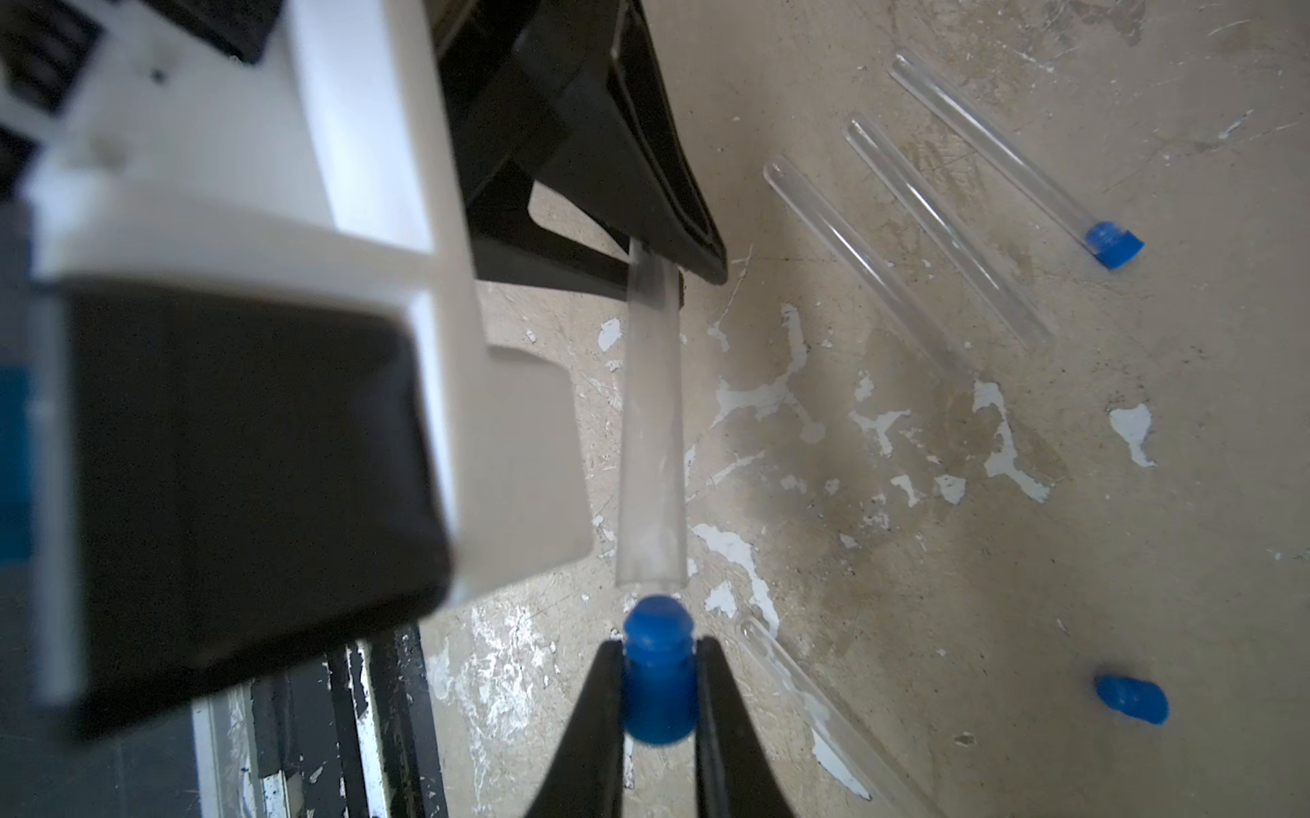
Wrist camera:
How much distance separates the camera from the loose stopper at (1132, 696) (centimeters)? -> 20.8
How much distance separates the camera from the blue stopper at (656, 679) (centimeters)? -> 8.3
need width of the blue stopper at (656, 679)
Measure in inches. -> 0.5
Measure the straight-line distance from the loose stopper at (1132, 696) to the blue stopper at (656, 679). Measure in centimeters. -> 26.3
